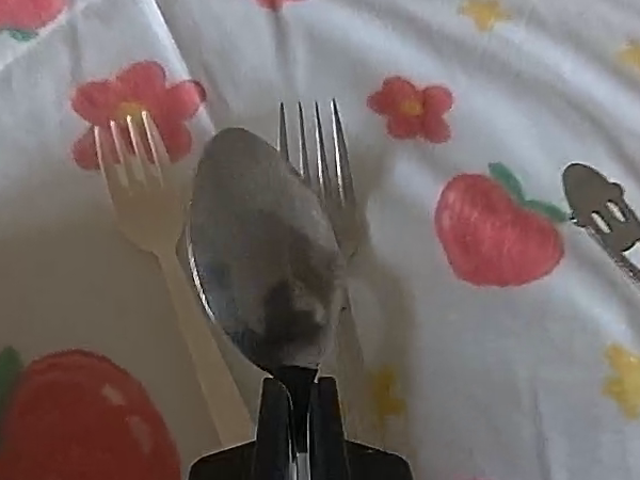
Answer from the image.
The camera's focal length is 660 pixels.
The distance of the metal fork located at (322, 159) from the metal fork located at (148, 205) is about 66 mm.
